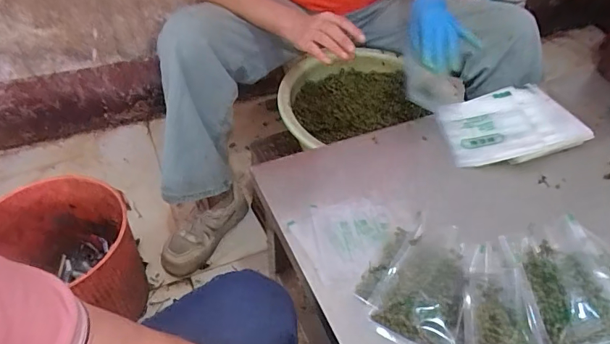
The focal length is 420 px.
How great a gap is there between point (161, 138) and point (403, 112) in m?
0.804

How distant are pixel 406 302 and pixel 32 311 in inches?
13.28

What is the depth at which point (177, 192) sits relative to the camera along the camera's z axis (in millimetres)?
898

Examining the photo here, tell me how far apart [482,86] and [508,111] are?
0.325 meters

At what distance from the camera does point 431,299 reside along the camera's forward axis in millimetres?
452

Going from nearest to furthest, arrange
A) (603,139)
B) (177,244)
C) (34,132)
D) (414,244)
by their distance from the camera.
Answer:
(414,244), (603,139), (177,244), (34,132)

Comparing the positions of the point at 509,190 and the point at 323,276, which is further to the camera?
the point at 509,190

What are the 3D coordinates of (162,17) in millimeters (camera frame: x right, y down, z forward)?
(-404, -438, 1213)

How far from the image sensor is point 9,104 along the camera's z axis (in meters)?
1.218

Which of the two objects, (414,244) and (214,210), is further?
(214,210)

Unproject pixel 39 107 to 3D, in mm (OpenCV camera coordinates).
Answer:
(-773, -187, 1256)

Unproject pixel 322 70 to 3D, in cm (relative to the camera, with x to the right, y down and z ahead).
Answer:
(4.1, -24.4, 101.1)

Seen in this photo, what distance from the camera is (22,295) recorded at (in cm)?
26.1

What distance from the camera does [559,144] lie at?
0.643m

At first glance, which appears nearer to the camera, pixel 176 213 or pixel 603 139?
pixel 603 139

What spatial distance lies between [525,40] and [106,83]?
45.60 inches

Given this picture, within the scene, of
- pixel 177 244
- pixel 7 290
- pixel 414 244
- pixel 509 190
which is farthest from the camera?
pixel 177 244

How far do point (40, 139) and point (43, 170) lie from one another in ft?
0.418

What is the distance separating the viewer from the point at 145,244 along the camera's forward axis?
112.5 centimetres

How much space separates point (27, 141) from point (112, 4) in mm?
496

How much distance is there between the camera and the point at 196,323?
40.7 centimetres

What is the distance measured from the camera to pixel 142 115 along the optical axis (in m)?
1.389

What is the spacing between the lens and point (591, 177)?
64.0 centimetres
